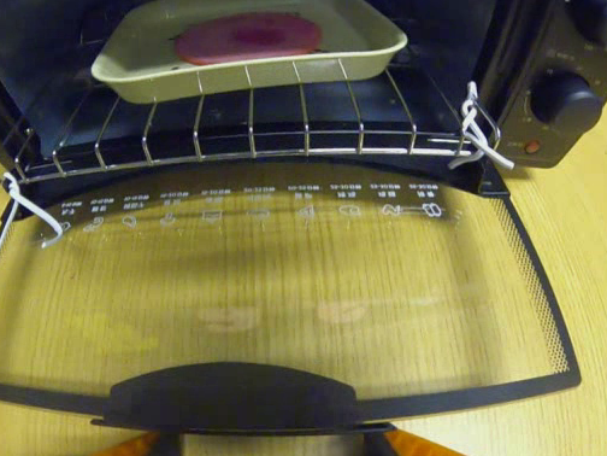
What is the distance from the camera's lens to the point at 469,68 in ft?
0.557

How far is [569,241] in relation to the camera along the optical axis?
216 mm

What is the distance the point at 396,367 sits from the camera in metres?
0.156

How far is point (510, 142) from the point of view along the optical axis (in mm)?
188

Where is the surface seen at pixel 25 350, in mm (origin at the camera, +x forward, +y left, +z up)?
(154, 140, -67)

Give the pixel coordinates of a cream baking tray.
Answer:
(257, 60)

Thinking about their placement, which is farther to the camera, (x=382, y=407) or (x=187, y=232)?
(x=187, y=232)

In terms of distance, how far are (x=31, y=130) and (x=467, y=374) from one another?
264mm

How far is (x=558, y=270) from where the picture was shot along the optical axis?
7.92 inches

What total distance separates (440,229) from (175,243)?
5.42 inches

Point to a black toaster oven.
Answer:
(570, 56)

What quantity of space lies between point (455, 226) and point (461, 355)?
0.260ft

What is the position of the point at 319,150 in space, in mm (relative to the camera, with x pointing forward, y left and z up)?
(179, -8, 41)

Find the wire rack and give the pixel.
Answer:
[233,128]

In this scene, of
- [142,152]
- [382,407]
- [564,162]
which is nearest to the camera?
[382,407]

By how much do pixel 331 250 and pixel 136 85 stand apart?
0.127m

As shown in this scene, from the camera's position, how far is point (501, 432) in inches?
5.55

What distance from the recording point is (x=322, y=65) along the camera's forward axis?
0.518ft

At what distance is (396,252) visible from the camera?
7.56 inches

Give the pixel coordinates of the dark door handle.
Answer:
[233, 396]

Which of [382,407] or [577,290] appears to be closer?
[382,407]
